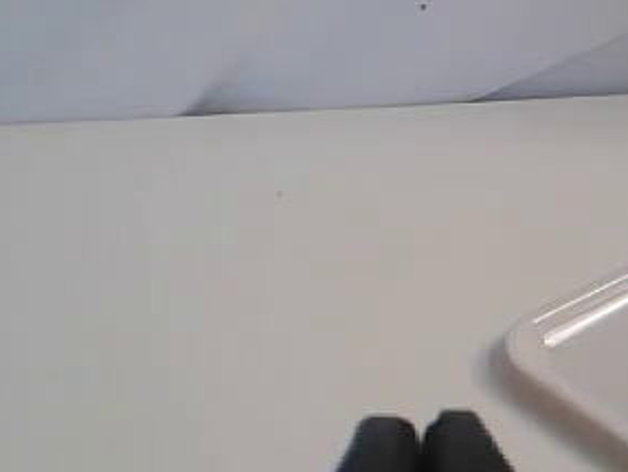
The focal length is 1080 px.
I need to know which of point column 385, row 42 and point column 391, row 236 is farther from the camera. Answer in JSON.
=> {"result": "point column 385, row 42"}
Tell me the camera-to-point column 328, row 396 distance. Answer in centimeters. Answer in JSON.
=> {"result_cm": 43.2}
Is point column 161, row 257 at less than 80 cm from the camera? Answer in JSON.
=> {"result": true}
